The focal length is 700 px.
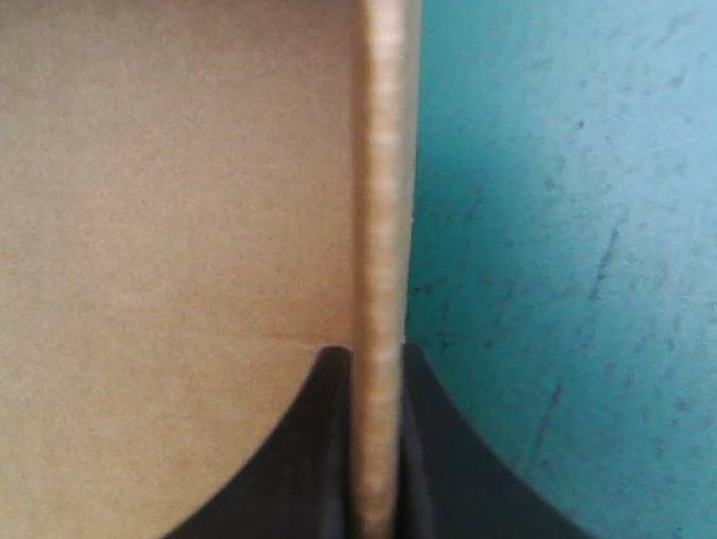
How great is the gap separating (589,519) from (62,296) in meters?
0.176

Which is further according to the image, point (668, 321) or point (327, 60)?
point (668, 321)

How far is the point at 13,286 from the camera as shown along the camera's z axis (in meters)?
0.204

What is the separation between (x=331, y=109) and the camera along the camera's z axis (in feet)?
0.581

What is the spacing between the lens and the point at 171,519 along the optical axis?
214mm

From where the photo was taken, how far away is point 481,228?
0.248 meters

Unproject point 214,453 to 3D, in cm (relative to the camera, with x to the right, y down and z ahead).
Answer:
(-4.1, 5.2, 20.6)

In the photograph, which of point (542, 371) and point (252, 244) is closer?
point (252, 244)

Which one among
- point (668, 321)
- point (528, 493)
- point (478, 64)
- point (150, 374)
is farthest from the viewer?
point (478, 64)

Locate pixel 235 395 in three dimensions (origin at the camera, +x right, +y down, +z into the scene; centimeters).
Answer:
(-3.5, 3.5, 20.0)

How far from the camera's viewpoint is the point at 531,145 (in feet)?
0.801

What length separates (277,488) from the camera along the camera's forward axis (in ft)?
0.258

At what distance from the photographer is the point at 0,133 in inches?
7.61

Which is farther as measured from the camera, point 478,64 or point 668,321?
point 478,64

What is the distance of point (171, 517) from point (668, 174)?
18.9 cm

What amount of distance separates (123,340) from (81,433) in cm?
3.3

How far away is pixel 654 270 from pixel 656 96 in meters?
0.058

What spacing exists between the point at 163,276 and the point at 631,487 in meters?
0.158

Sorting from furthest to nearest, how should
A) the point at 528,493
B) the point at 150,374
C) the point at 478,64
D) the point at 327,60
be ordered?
the point at 478,64
the point at 150,374
the point at 327,60
the point at 528,493

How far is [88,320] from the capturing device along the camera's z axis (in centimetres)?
20.2

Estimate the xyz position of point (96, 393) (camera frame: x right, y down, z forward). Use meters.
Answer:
(-0.076, 0.036, 0.208)

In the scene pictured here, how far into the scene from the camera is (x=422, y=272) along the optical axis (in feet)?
0.832

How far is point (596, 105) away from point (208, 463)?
0.171 m
